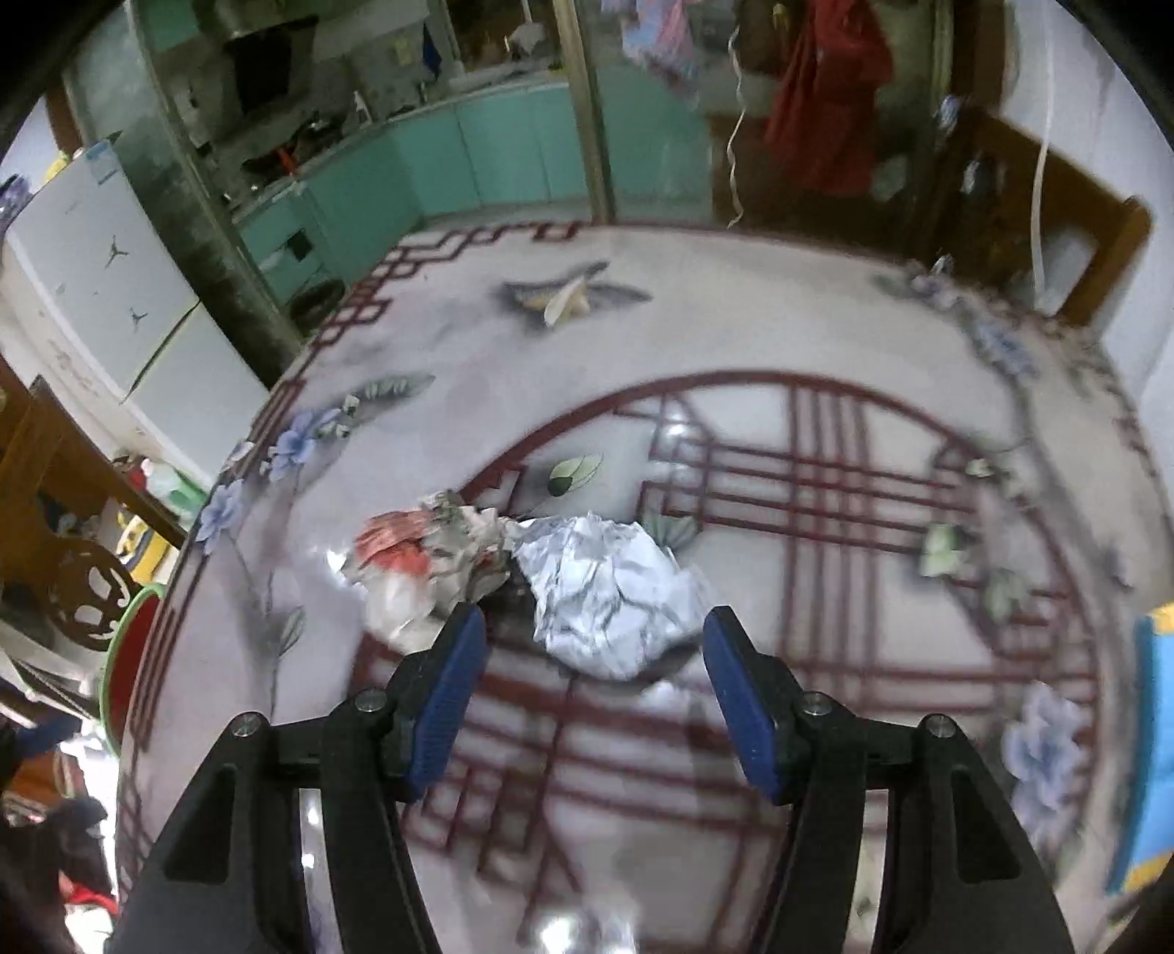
- Would the red-and-grey wrapper have to shift right in the image to move horizontally toward the silver-white foil wad? Answer in JSON.
- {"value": "yes"}
- From the camera's view, does putting your hand on the left side of the red-and-grey wrapper and pushing move the red-and-grey wrapper toward the silver-white foil wad? Answer in JSON.
- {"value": "yes"}
